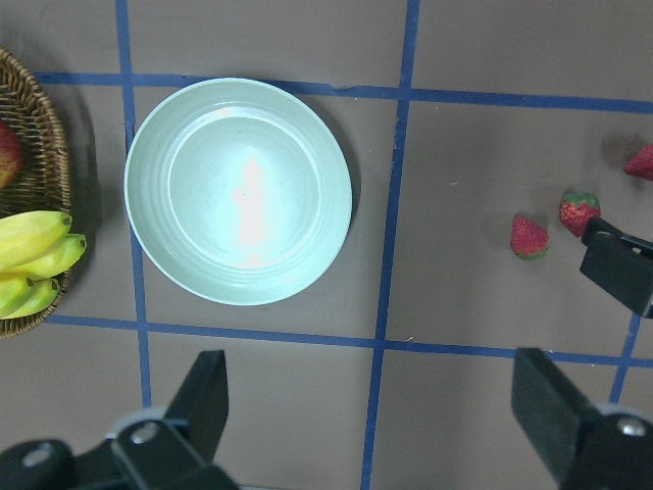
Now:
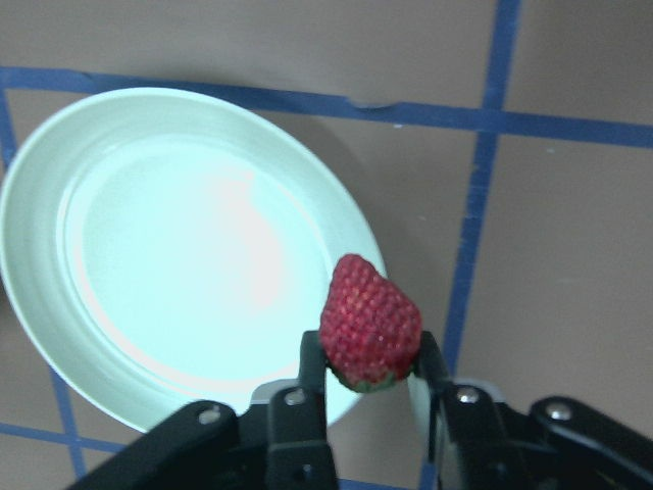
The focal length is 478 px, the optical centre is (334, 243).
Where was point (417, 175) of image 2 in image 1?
[368, 125]
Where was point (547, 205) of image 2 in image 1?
[439, 139]
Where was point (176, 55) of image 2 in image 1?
[234, 64]
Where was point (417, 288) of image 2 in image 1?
[372, 194]
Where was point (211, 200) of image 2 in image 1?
[252, 145]
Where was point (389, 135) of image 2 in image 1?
[351, 104]
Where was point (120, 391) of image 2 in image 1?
[192, 272]
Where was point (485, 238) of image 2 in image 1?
[407, 161]
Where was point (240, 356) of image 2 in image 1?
[267, 246]
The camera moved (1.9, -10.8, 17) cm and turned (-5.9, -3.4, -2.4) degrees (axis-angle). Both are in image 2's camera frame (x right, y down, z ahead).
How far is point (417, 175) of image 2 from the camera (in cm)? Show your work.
Same point in image 1: (368, 125)
Lens distortion: small
Corrected for the turn = (368, 125) rotated by (5.9, 3.4, 2.4) degrees = (404, 72)
Disparity in y = 72 − 175 = -103 px
Pixels from centre = 72 − 243 = -171 px
Depth = (focal length × move down − pixels from centre × move ahead) ÷ disparity = (478 × (-10.8) − (-171) × 17) ÷ (-103) = (-5162.4 − (-2907)) ÷ (-103) = -2255.4 ÷ (-103) = 21.9 cm
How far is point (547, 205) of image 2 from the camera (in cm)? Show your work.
Same point in image 1: (439, 139)
Lens distortion: small
Corrected for the turn = (439, 139) rotated by (5.9, 3.4, 2.4) degrees = (478, 89)
Disparity in y = 89 − 205 = -116 px
Pixels from centre = 89 − 243 = -154 px
Depth = (focal length × move down − pixels from centre × move ahead) ÷ disparity = (478 × (-10.8) − (-154) × 17) ÷ (-116) = (-5162.4 − (-2618)) ÷ (-116) = -2544.4 ÷ (-116) = 21.9 cm
